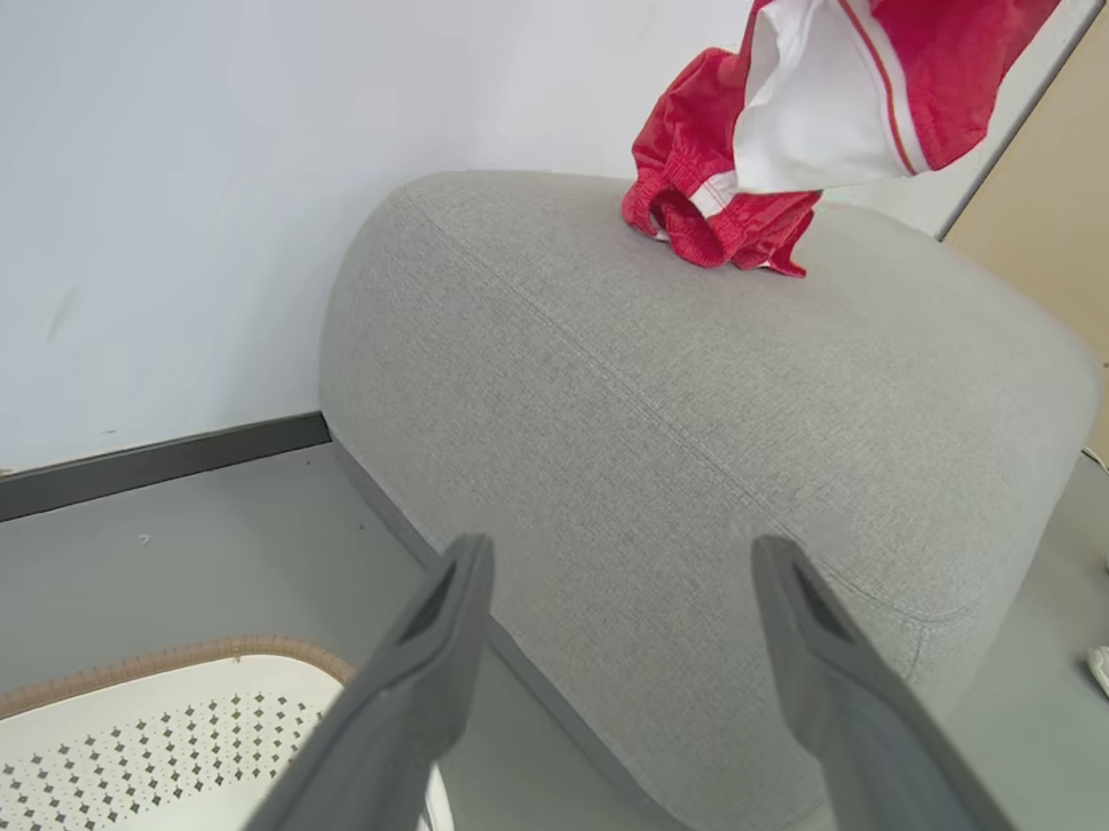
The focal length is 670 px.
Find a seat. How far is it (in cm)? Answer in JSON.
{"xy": [691, 402], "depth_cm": 39.5}
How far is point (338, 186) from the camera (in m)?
0.529
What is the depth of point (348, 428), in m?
0.560
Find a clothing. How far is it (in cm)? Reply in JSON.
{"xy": [704, 201], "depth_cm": 45.5}
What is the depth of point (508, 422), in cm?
43.6
